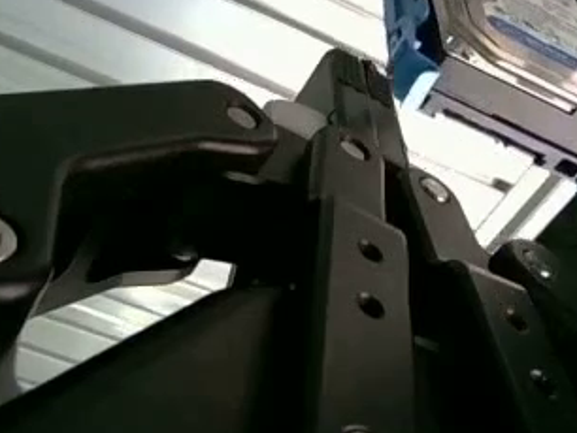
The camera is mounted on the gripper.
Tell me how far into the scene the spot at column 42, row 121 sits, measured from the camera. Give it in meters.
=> 0.091
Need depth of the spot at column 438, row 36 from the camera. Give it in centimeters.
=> 21.8
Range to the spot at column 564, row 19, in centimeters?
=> 28.1
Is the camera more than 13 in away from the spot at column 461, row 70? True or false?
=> False
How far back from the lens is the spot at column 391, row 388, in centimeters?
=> 7.6
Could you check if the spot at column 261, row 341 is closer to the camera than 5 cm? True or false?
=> False
